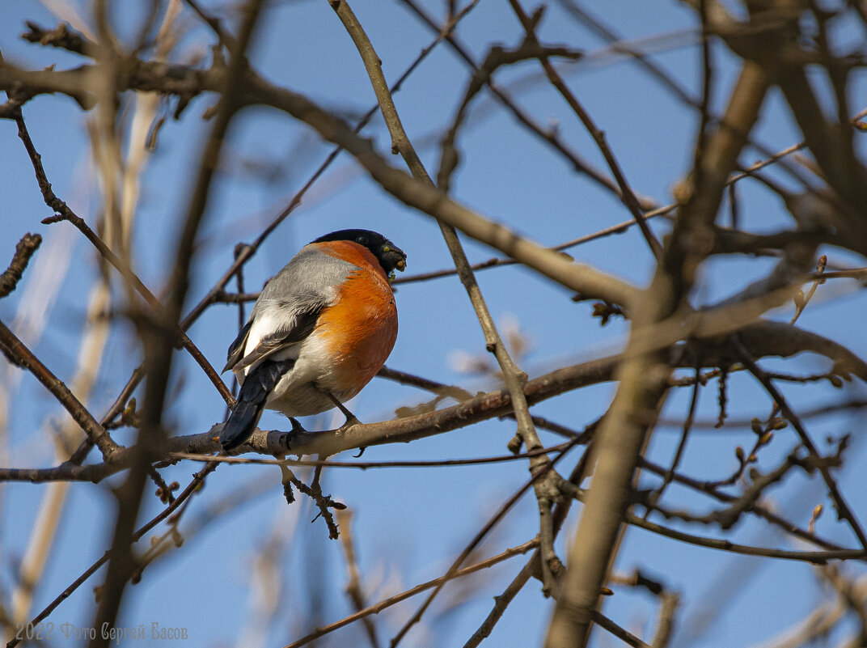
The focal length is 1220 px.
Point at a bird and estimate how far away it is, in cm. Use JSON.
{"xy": [316, 332], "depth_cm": 66.7}
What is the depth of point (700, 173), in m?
0.375
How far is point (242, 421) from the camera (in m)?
0.590
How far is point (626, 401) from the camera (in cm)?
38.4
